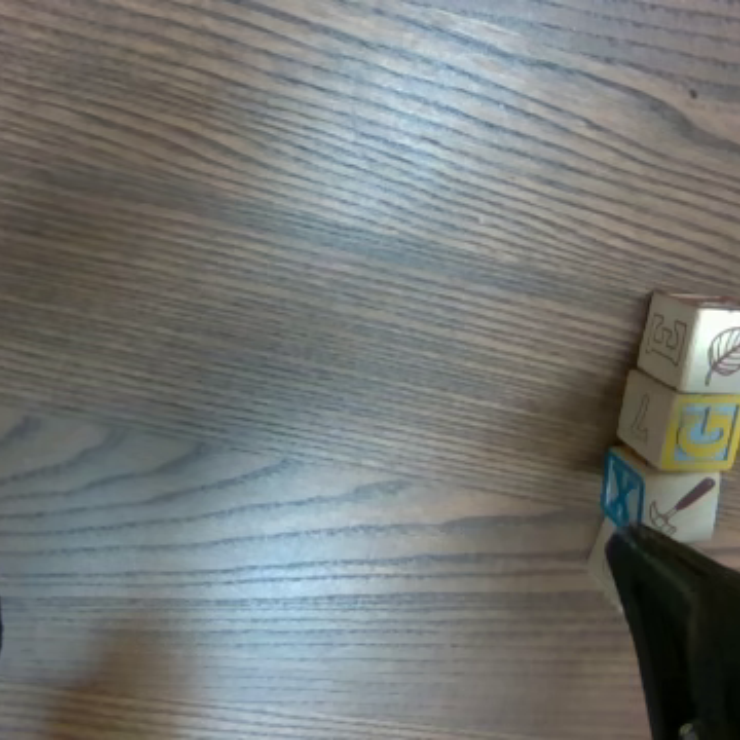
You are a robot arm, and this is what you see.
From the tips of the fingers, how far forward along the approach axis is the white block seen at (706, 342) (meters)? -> That'd be 0.139 meters.
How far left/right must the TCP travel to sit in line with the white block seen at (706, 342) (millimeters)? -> About 128 millimeters to the right, I think.
